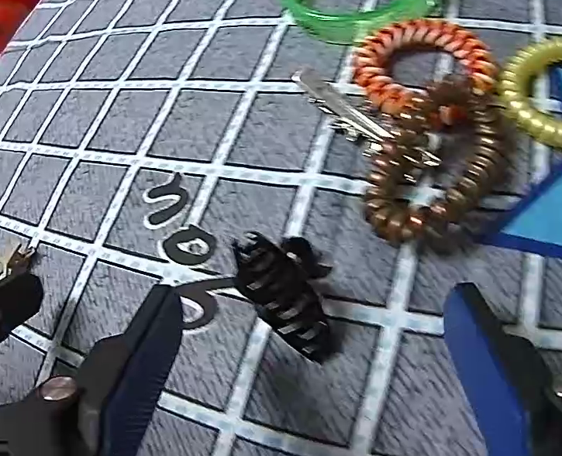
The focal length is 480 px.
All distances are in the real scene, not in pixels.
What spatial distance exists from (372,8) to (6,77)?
24.6cm

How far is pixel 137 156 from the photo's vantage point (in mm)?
199

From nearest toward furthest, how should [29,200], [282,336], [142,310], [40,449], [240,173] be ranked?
[40,449], [142,310], [282,336], [240,173], [29,200]

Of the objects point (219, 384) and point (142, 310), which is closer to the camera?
point (142, 310)

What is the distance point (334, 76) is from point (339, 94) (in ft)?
0.045

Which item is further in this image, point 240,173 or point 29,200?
point 29,200

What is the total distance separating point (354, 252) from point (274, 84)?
0.086 metres

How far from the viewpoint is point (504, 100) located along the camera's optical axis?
151mm

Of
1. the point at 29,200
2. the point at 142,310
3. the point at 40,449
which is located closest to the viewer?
the point at 40,449

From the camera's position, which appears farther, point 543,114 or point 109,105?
point 109,105

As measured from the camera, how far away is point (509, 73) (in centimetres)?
15.5

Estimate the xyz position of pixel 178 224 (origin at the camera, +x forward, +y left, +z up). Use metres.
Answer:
(0.176, 0.038, 0.001)

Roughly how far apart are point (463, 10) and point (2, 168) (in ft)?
0.813

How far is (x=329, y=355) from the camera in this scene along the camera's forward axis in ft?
0.450

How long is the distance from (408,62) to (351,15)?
3.4 centimetres

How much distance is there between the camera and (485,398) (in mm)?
83

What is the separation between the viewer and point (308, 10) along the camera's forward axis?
196 mm

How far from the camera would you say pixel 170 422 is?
0.141m

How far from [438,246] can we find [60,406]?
0.114 m

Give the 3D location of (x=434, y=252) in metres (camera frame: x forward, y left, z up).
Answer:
(0.141, -0.047, -0.008)

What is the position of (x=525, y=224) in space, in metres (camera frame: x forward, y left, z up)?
(0.135, -0.076, -0.001)

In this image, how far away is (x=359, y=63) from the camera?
17.2 cm

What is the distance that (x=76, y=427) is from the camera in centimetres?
7.4
